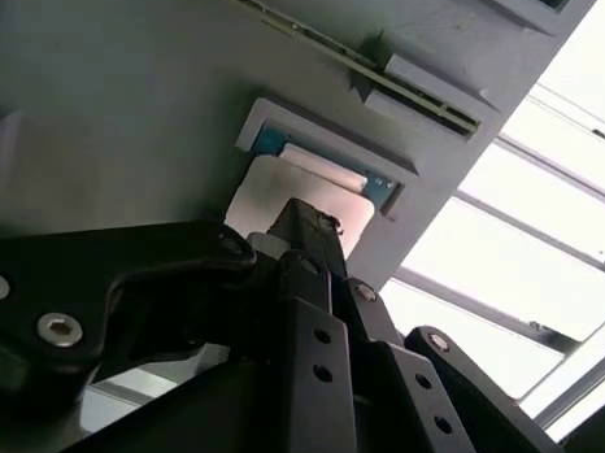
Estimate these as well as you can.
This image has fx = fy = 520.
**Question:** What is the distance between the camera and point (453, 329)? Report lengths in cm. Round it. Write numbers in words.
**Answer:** Twenty-two centimetres.

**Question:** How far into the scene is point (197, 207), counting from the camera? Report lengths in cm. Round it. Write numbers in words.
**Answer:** Eighteen centimetres.

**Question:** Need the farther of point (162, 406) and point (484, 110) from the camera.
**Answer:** Point (484, 110).

